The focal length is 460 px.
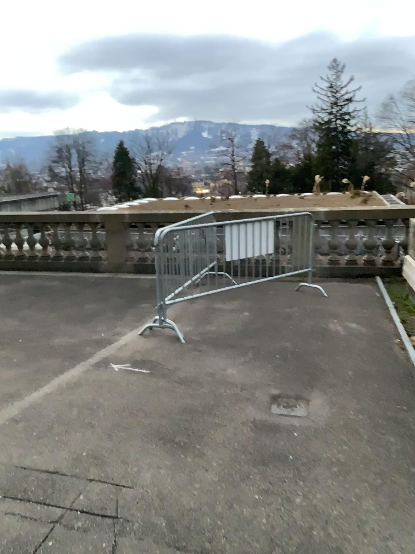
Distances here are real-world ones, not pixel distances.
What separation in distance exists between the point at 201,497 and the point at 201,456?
1.18 ft

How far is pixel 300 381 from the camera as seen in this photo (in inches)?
147

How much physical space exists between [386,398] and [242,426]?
1.14 metres

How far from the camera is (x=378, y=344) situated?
4395 mm

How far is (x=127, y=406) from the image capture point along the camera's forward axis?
3.34 meters

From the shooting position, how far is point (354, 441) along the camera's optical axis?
2.88 metres

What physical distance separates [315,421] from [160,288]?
2.36m

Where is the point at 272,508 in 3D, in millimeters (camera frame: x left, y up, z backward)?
(-330, -1193, -2312)

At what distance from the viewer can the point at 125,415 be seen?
10.6 feet

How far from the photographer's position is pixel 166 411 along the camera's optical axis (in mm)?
3279

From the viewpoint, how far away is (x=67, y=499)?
238cm

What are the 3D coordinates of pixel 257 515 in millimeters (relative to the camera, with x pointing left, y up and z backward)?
(-250, -1202, -2268)

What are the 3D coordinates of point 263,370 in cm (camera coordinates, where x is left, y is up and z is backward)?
(-49, -85, -395)

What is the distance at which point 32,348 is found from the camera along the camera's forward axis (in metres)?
4.57

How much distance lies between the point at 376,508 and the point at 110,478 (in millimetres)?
1401

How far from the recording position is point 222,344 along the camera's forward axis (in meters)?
4.54

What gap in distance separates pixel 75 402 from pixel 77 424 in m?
0.32
